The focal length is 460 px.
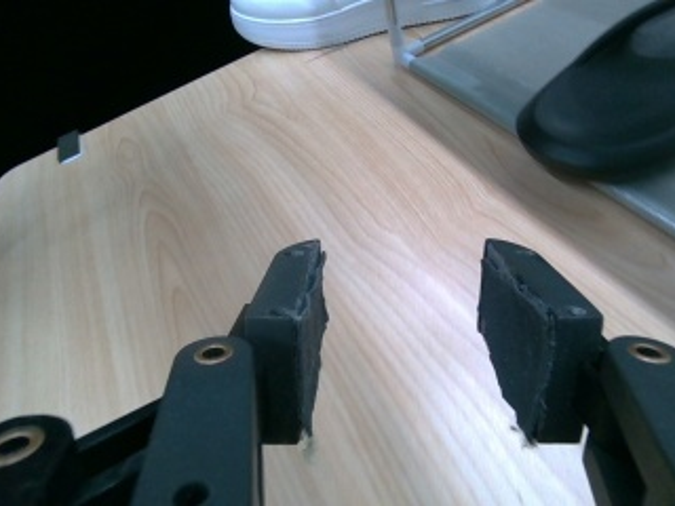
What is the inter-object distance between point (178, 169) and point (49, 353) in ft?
0.535

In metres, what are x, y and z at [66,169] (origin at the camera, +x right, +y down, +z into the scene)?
(-0.242, -0.075, 0.425)

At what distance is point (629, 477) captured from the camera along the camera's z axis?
0.062m

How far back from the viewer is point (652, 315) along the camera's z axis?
0.200 meters

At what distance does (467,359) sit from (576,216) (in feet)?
0.348

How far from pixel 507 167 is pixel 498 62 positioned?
0.390 feet

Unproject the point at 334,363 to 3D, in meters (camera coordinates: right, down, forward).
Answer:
(-0.001, 0.055, 0.229)

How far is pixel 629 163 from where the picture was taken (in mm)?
219

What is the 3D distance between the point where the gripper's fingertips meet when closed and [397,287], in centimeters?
13.8

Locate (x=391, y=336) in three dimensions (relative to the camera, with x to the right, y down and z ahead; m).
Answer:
(0.027, 0.042, 0.230)

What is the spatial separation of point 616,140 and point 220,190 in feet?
0.847

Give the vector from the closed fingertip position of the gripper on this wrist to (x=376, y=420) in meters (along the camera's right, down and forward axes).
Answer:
(0.002, 0.069, 0.094)

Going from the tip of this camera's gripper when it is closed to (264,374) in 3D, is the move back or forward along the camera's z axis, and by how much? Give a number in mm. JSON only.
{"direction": "back", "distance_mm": 37}

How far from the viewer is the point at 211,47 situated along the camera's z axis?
1.930ft

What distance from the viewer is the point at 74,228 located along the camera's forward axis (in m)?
0.362

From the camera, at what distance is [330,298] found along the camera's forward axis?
255 mm

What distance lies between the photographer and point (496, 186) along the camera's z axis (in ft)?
0.903

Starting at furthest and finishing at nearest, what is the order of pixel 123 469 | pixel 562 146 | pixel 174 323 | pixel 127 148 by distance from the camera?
pixel 127 148 → pixel 174 323 → pixel 562 146 → pixel 123 469

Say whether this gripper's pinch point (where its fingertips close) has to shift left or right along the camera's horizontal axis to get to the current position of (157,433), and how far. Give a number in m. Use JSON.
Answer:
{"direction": "left", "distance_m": 0.037}

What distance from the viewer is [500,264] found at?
91 millimetres

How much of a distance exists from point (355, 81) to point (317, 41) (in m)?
0.082

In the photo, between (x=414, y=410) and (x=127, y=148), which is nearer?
(x=414, y=410)

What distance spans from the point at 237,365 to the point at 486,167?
0.255 m

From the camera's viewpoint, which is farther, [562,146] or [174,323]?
[174,323]

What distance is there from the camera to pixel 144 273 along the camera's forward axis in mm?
310

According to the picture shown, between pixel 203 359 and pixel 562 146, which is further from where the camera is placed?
pixel 562 146

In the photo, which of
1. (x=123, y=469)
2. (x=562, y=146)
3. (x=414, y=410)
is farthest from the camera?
(x=562, y=146)
